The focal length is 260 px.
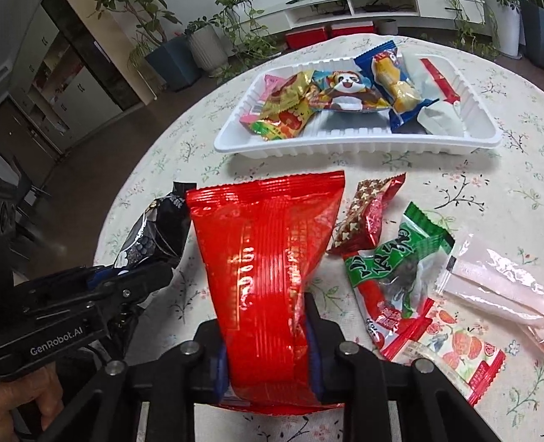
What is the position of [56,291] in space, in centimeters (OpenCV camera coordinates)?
(-16.5, 5.1, 13.7)

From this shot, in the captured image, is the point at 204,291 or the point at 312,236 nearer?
the point at 312,236

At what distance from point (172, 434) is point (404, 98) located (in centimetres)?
27.1

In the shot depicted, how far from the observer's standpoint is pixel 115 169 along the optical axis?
1.82m

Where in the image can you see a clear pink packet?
(504,284)

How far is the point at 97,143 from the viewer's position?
8.797 ft

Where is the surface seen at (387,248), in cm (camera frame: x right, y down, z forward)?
(6.7, 1.5, 13.6)

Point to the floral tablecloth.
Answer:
(537, 146)

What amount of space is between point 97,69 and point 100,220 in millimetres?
2192

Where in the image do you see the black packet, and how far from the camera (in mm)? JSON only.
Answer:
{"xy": [150, 238], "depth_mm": 166}

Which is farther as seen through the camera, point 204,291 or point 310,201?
point 204,291

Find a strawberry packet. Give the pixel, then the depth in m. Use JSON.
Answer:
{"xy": [462, 350], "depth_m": 0.093}

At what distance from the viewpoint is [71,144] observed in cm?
354.0

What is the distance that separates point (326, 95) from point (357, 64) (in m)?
0.10

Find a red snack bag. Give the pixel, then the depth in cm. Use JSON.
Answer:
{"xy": [267, 246], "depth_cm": 9.4}

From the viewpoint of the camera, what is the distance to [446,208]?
158 mm

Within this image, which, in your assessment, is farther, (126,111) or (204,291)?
(126,111)

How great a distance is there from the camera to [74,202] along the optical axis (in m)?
1.95

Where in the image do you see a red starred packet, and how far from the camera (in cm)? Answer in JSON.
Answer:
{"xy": [367, 213], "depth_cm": 14.9}

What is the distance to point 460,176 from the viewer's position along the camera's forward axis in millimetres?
167

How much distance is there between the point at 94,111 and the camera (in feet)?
9.11

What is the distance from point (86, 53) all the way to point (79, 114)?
123.4 centimetres

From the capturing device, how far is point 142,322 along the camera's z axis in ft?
0.65
